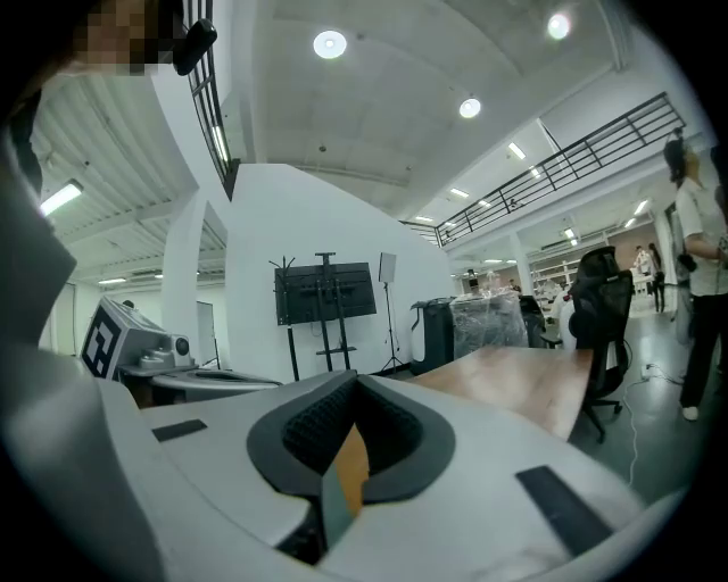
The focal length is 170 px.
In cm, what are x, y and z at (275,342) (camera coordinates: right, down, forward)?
(-102.2, 63.6, 193.9)

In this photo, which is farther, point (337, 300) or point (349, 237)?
point (349, 237)

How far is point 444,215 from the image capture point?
6989 millimetres

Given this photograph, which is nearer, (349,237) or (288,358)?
(288,358)

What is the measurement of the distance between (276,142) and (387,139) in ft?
9.91

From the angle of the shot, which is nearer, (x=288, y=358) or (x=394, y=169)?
(x=288, y=358)

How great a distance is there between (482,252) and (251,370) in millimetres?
6140

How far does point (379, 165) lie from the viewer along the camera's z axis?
483.8cm

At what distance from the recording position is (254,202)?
2.05 meters

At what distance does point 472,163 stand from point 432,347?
16.162 ft

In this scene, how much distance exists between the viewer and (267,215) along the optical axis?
6.865 feet

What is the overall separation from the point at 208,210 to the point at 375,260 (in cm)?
220.6

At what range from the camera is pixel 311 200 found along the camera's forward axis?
2.33 metres

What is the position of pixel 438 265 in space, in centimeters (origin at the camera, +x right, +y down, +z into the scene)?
(145.7, -46.8, 300.9)

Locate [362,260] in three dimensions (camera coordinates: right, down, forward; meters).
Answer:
(0.036, -0.426, 2.438)

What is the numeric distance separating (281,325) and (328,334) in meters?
0.56

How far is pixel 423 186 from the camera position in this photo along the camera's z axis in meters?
5.19

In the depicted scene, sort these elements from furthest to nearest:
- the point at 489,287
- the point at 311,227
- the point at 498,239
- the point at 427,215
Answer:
the point at 427,215 → the point at 498,239 → the point at 311,227 → the point at 489,287

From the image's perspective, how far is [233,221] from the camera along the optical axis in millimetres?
1938

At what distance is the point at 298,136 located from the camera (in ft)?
11.51

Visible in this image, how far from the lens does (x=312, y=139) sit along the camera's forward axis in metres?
3.66

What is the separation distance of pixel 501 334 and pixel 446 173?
5.25 metres

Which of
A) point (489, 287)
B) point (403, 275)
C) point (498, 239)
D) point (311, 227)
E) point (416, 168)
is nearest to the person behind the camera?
point (489, 287)
